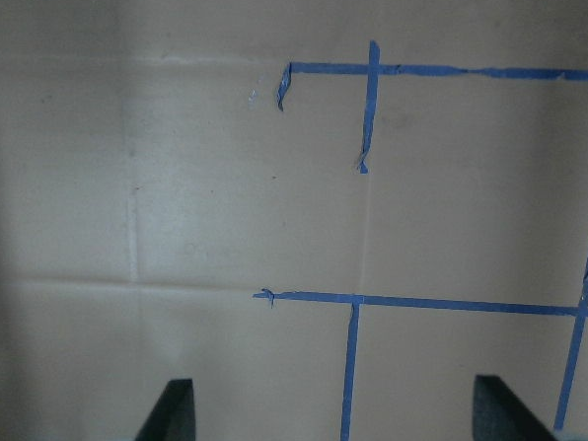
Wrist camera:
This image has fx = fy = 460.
Query: Please tell me the depth of the spot at pixel (192, 440) as seen from the camera.
Result: 14.4 cm
Query: Compute the depth of the spot at pixel (335, 76) in camera coordinates.
Result: 45.2 cm
Query: Tell me whether the spot at pixel (200, 404) is closer to the camera than the spot at pixel (418, 137). Reply YES or NO.
Result: NO
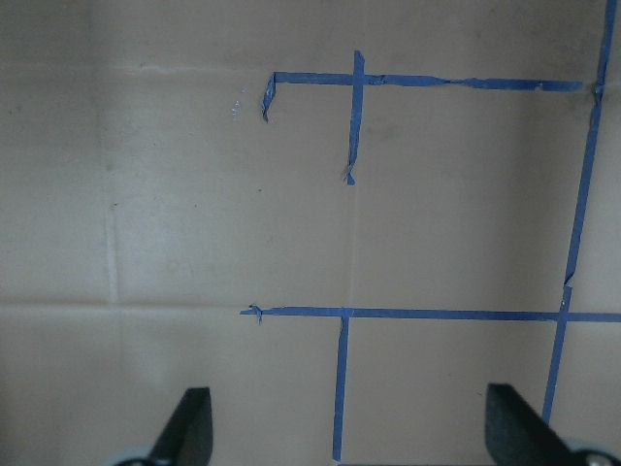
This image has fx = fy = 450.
Query: Please tell me the depth of the spot at pixel (48, 132) as seen from the camera.
Result: 44.4 cm
Query: Compute the depth of the spot at pixel (501, 244) in camera coordinates.
Result: 47.9 cm
